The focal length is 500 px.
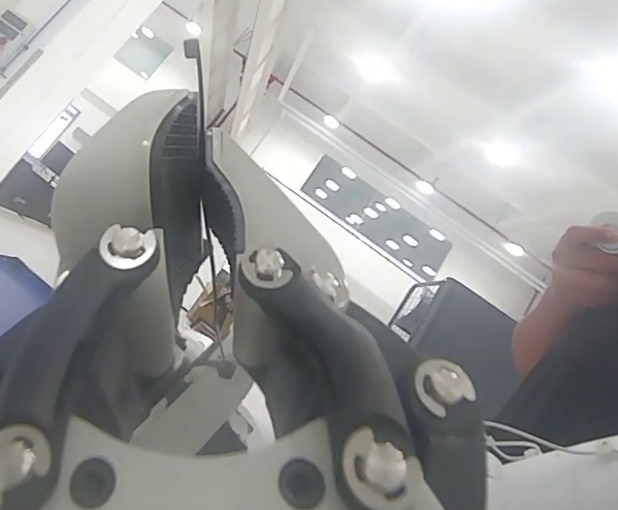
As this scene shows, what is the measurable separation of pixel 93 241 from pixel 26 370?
0.03m

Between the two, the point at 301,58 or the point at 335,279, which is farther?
the point at 301,58

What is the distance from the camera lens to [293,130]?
805.1cm

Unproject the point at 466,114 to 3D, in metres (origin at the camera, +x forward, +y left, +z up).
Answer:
(6.113, -1.881, 1.668)

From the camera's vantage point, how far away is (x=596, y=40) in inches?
177.35

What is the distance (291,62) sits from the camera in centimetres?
718.0

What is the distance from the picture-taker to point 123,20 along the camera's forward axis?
4460 mm

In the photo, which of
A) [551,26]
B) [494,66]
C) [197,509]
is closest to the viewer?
[197,509]

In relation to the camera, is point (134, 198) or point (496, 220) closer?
point (134, 198)

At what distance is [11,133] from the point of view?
13.873 ft

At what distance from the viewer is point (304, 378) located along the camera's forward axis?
8.8 centimetres

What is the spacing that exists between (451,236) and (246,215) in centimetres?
805.4

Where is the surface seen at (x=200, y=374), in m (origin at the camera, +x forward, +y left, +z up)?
(0.180, 0.038, -0.041)

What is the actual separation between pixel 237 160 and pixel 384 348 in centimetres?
5.4

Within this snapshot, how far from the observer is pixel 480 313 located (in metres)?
2.17

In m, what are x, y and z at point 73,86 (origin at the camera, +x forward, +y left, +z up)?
(4.520, 2.367, 1.667)

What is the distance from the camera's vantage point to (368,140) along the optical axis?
7.68 metres

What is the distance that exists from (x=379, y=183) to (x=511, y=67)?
2.87 m

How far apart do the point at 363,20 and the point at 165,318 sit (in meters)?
6.27

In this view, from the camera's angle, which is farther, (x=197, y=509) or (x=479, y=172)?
(x=479, y=172)

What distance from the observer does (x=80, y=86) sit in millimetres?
4629

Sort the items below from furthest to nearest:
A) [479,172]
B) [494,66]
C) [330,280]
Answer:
[479,172]
[494,66]
[330,280]

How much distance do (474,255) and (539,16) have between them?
4158mm
